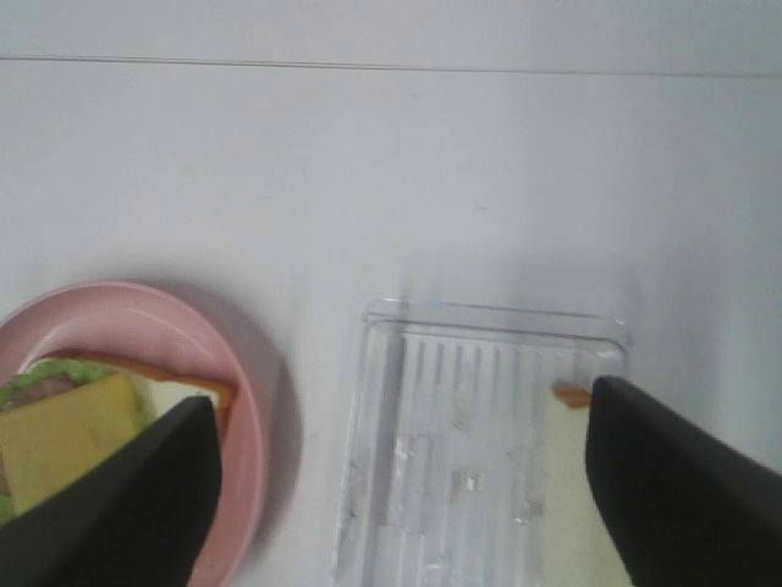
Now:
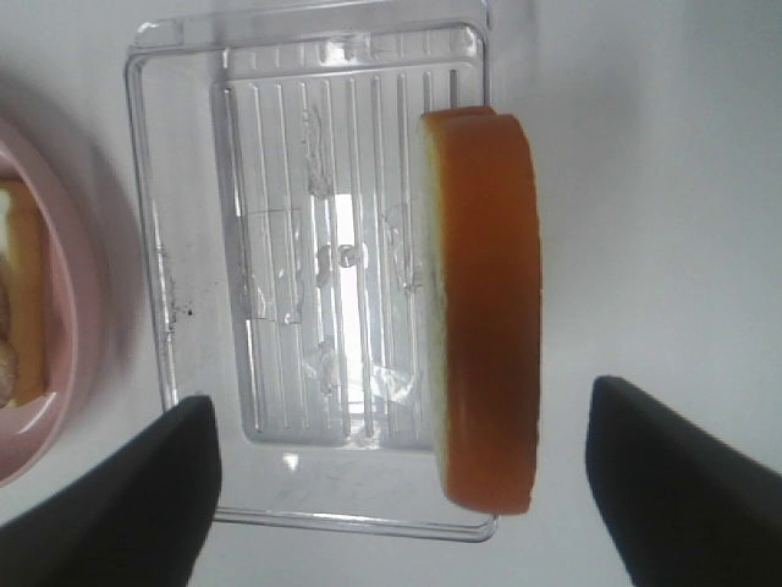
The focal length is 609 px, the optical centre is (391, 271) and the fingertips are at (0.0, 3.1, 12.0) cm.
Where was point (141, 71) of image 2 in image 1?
[369, 328]
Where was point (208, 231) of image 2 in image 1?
[371, 447]
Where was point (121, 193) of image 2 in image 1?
[294, 404]
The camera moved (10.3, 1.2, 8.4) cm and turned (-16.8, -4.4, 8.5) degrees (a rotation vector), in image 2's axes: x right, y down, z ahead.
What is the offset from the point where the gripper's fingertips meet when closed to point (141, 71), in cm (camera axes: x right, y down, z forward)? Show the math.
Same point in image 1: (369, 328)
Lens distortion: small
With the camera's turn undone = (369, 328) rotated by (16.8, 4.4, -8.5) degrees = (411, 147)
Parallax in x = 411 - 141 = 270 px
Pixels from centre = 411 - 391 = 20 px
Depth = (focal length * move right - pixels from centre * move ahead) / parallax = (609 * 10.3 - 20 * 8.4) / 270 = (6272.7 - 168) / 270 = 6104.7 / 270 = 22.6 cm
Right of the camera = (x - centre x) * depth / focal length = (141 - 391) * 22.6 / 609 = -9.3 cm
Down from the camera = (y - centre y) * depth / focal length = (71 - 271) * 22.6 / 609 = -7.4 cm
Offset = (right, down, depth) - fingertips = (-9.3, -7.4, 22.6) - (0.0, 3.1, 12.0) = (-9.3, -10.5, 10.6) cm
Between the fingers? no
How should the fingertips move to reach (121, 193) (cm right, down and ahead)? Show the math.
Same point in image 1: (294, 404)
Lens distortion: small
With the camera's turn undone = (294, 404) rotated by (16.8, 4.4, -8.5) degrees = (350, 233)
Parallax in x = 350 - 121 = 229 px
Pixels from centre = 350 - 391 = -41 px
Depth = (focal length * move right - pixels from centre * move ahead) / parallax = (609 * 10.3 - (-41) * 8.4) / 229 = (6272.7 - (-344.4)) / 229 = 6617.1 / 229 = 28.9 cm
Right of the camera ~ -12.7 cm
Down from the camera ~ -3.6 cm
Offset = (right, down, depth) - fingertips = (-12.7, -3.6, 28.9) - (0.0, 3.1, 12.0) = (-12.7, -6.7, 16.9) cm
Between the fingers? no
